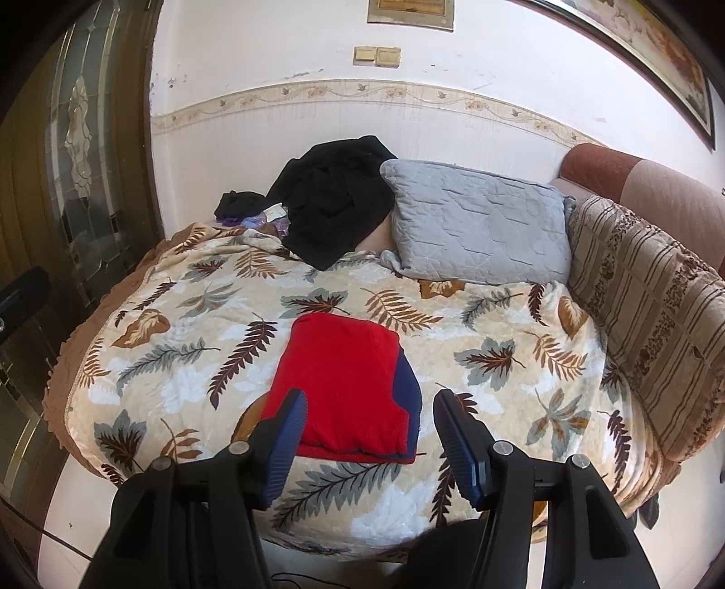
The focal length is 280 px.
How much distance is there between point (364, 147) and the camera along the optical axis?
32.17 inches

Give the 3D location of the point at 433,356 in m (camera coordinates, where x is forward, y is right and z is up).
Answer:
(0.503, 0.121, -0.068)

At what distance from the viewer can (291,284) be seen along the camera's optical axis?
2.135 ft

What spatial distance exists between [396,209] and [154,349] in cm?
67.9

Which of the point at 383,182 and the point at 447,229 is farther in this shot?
the point at 383,182

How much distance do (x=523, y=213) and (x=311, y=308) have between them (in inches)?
25.70

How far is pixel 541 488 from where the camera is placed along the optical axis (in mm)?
60

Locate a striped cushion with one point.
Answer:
[653,308]

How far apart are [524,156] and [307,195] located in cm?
86.0

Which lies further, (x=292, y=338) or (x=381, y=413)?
(x=292, y=338)

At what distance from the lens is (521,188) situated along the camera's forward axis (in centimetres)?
68.5

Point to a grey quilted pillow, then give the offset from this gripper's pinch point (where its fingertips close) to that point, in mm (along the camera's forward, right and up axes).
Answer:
(480, 227), offset (549, 303, 285)

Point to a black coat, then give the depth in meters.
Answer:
(331, 200), 0.758 meters

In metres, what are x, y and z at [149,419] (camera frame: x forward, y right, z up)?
(0.317, -0.343, -0.158)

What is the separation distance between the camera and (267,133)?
0.889m

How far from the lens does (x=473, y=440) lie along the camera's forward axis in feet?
0.265

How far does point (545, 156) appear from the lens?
82.3 cm

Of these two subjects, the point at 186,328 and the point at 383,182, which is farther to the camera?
the point at 383,182

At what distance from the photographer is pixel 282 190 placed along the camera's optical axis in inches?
35.30

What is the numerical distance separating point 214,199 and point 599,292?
5.011 feet
